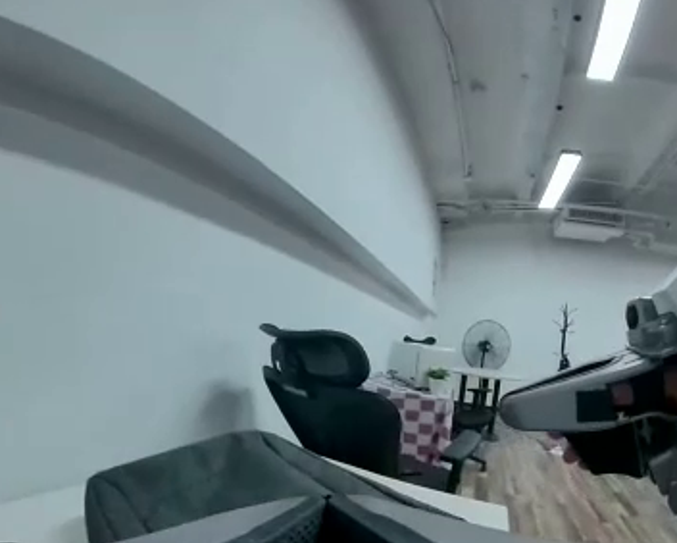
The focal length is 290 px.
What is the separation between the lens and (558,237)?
4.239 m

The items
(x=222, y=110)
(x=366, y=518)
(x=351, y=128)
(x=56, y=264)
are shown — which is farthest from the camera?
(x=351, y=128)

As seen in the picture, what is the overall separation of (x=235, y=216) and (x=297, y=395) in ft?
1.914

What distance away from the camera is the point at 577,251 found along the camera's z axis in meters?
4.056

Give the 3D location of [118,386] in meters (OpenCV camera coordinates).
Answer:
(-0.493, 0.227, 0.510)

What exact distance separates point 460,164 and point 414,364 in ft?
8.817

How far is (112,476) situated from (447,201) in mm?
4679

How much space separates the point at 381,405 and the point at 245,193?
758 millimetres

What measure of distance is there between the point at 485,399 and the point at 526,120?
9.902 ft

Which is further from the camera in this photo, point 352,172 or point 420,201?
point 420,201

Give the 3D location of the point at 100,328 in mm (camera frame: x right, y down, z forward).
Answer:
(-502, 92, 501)

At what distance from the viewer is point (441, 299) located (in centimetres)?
471.7

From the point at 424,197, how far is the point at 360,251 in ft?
6.908

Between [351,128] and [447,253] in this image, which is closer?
[351,128]

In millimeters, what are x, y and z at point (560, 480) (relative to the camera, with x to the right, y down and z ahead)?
(1935, 1600, 1688)

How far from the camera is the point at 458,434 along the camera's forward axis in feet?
6.324

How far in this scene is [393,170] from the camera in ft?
6.969

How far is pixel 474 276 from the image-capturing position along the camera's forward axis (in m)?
4.602

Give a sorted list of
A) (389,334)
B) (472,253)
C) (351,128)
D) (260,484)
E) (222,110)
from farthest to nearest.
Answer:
(472,253)
(389,334)
(351,128)
(222,110)
(260,484)

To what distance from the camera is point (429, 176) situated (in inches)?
147.07

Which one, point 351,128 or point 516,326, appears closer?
point 351,128

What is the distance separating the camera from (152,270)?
0.637 metres

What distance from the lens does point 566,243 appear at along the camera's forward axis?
416.6cm
